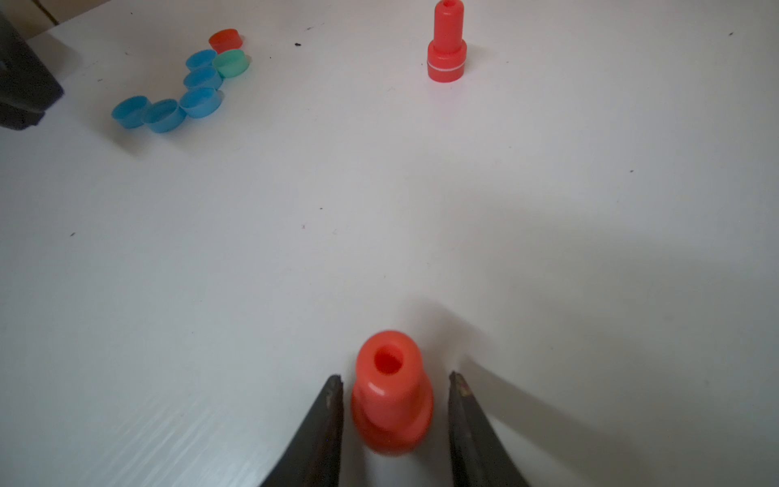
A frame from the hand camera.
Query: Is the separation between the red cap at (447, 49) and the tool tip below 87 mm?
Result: No.
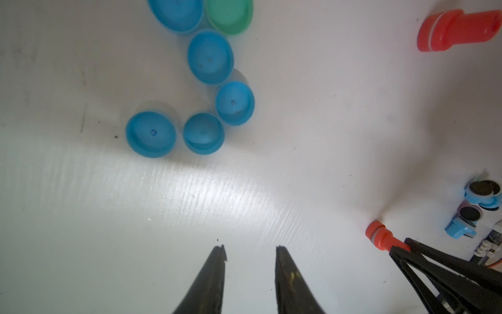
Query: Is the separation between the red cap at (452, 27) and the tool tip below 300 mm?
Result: Yes.
